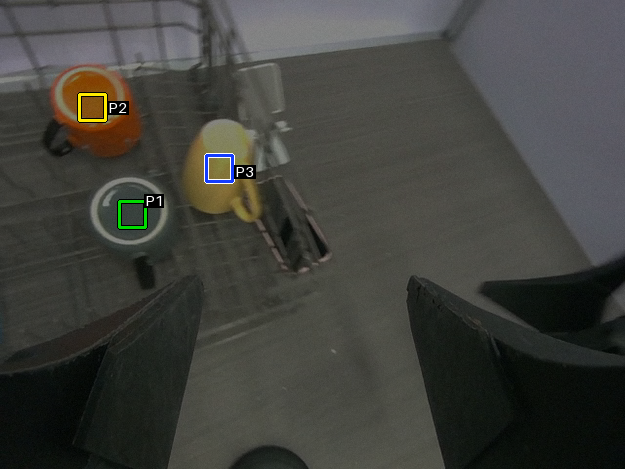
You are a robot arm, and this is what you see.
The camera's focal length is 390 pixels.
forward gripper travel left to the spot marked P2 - 0.320m
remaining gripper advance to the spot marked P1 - 0.186m
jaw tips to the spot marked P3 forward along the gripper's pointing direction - 0.251m
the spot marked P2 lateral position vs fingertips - 0.251m to the left
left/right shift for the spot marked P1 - 0.180m to the left
